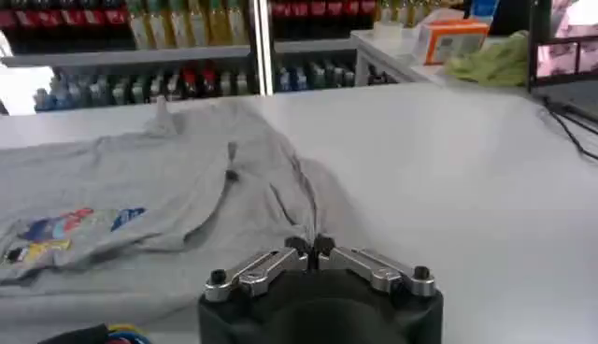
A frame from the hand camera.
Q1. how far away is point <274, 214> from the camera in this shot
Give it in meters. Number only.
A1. 0.318

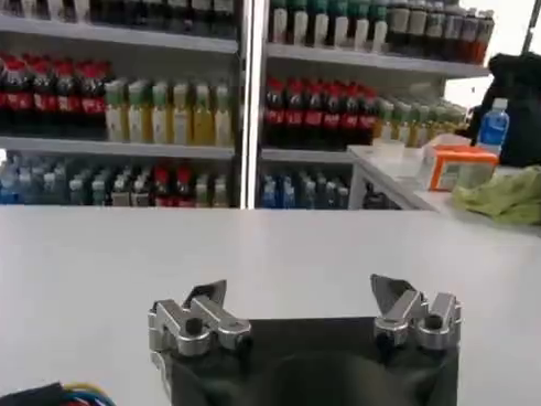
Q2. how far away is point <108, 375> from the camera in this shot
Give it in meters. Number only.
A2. 0.284

